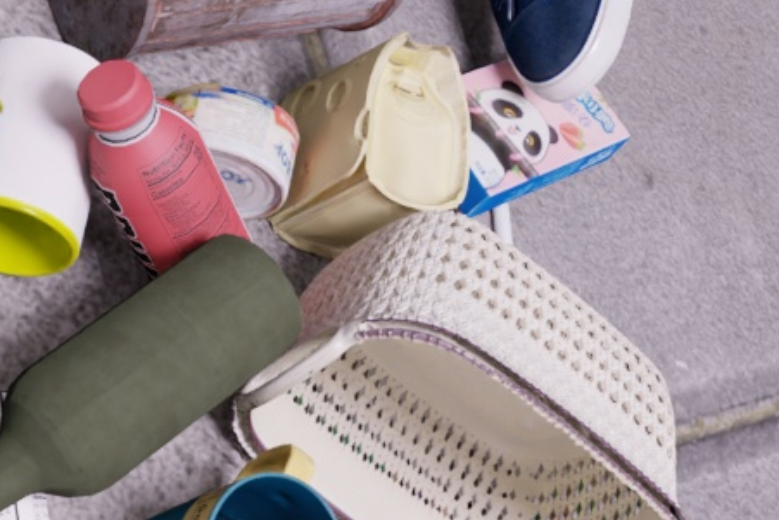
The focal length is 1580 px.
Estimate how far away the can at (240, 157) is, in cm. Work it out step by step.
Endpoints: (187, 87), (270, 215)
True span ≈ 8.9 cm
Apparent span = √((270 - 187)² + (215 - 87)²) = 153 px
Distance from the camera = focal length · true span / apparent span = 1580 · 8.9 / 153 = 91.9 cm
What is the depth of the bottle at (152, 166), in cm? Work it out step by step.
Endpoints: (99, 62), (192, 250)
True span ≈ 11.3 cm
Apparent span = √((192 - 99)² + (250 - 62)²) = 210 px
Distance from the camera = focal length · true span / apparent span = 1580 · 11.3 / 210 = 85.0 cm
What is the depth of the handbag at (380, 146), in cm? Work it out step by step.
Endpoints: (446, 48), (281, 238)
True span ≈ 15.2 cm
Apparent span = √((446 - 281)² + (238 - 48)²) = 252 px
Distance from the camera = focal length · true span / apparent span = 1580 · 15.2 / 252 = 95.3 cm
